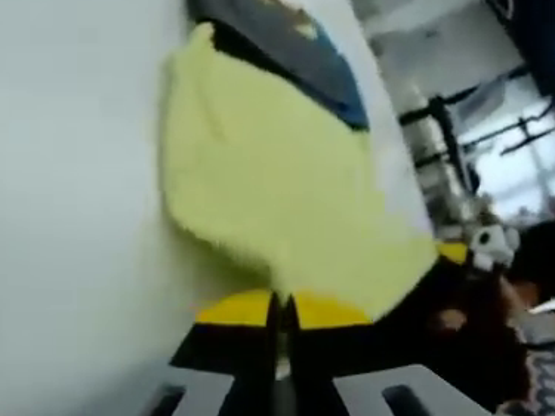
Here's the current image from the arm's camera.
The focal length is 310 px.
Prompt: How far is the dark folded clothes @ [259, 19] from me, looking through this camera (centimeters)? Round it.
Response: 28

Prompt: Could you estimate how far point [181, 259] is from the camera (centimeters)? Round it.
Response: 16

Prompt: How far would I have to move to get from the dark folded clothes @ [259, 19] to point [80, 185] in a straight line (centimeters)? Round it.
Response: 25

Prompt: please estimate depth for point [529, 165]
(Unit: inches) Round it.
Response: 135

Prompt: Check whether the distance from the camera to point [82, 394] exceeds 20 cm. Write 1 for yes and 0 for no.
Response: 0

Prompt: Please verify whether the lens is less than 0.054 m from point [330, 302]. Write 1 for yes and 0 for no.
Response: 0

